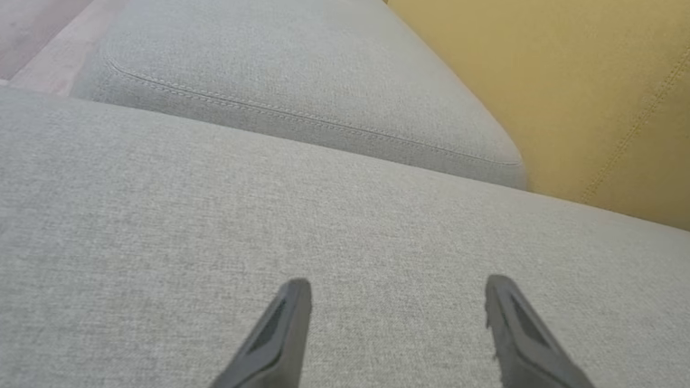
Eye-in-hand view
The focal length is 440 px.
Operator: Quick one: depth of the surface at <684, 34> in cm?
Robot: 49.3
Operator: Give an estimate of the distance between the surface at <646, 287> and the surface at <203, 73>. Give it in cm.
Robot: 44.7
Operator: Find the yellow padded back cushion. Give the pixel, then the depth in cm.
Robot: <594, 52>, 59.8 cm
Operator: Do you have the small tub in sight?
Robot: No
